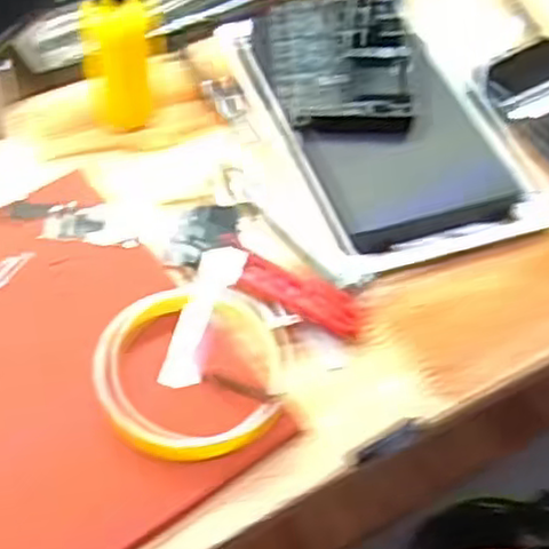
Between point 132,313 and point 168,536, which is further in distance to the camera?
point 132,313

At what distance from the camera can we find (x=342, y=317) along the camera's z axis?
394 mm

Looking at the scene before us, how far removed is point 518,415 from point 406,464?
0.167 meters

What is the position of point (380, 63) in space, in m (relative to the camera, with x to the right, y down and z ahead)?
(0.057, -0.115, 0.464)

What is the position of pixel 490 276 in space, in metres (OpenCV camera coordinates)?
(0.109, 0.002, 0.420)

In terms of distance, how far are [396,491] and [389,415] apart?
648mm

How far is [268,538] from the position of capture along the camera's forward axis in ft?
2.807

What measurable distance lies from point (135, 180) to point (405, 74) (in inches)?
6.29

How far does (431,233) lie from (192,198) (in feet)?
0.423

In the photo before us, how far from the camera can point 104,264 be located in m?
0.397

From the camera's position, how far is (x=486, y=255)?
0.425m

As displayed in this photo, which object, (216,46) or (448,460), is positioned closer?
(216,46)

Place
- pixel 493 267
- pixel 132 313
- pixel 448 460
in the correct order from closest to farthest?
pixel 132 313, pixel 493 267, pixel 448 460

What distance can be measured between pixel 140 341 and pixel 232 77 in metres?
0.194

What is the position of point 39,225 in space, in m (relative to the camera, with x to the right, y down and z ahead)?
(-0.123, -0.025, 0.408)

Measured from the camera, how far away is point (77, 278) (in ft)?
1.281

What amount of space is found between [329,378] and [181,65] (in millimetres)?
225

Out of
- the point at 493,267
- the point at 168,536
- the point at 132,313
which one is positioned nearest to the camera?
the point at 168,536

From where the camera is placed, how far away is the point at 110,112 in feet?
1.498

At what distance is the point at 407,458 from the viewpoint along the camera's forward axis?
98.8cm

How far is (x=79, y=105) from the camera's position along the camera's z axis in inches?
18.24

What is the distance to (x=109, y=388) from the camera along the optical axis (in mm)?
343

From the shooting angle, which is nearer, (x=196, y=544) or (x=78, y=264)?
(x=196, y=544)
